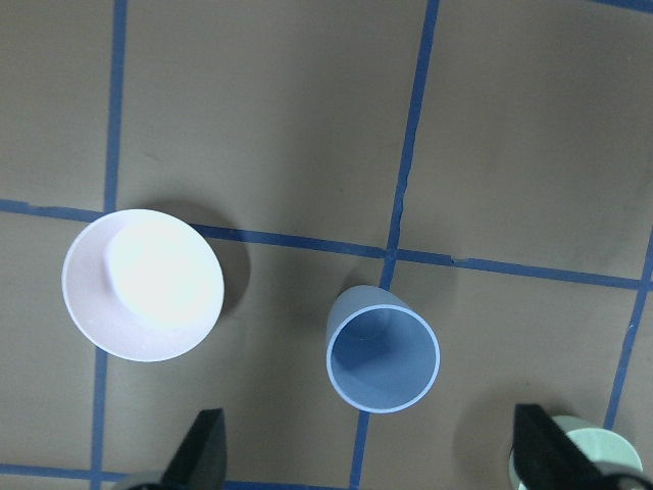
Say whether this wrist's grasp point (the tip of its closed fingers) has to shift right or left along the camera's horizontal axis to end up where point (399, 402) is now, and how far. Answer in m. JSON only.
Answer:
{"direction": "right", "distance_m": 0.037}

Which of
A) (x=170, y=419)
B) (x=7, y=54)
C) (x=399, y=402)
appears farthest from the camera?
(x=170, y=419)

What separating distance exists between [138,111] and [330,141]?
0.514 feet

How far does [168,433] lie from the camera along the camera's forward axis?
43.1cm

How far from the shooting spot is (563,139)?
0.410 meters

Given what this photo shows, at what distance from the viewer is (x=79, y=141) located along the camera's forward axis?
0.382 m

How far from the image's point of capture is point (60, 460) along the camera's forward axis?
0.428 metres

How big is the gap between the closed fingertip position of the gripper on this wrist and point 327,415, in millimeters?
297

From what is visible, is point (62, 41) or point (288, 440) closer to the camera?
point (62, 41)

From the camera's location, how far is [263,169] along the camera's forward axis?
0.396 meters

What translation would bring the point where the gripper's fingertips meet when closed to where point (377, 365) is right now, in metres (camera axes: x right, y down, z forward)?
(0.026, 0.040, 0.225)

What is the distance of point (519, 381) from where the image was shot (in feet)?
1.470

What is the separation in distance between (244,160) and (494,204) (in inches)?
8.64

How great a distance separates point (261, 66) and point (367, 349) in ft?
0.828

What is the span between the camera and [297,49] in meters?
0.381

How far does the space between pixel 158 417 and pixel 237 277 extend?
0.488ft

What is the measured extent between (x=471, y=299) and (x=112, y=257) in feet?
1.033

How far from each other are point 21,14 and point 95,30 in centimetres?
5.5

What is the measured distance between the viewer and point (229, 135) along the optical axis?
1.277ft

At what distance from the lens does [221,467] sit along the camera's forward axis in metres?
0.141

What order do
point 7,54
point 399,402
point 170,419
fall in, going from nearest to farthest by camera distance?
point 399,402, point 7,54, point 170,419

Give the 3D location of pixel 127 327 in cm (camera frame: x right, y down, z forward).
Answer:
(-16.8, 6.7, 39.3)

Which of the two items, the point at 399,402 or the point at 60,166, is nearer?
the point at 399,402

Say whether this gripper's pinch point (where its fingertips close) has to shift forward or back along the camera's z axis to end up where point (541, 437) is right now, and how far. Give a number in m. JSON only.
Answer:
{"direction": "back", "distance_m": 0.034}

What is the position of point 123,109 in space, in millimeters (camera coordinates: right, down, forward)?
(-165, -110, 380)

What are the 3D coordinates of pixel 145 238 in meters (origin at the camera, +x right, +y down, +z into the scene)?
(-0.153, -0.007, 0.395)

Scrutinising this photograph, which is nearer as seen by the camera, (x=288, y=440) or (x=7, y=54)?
(x=7, y=54)
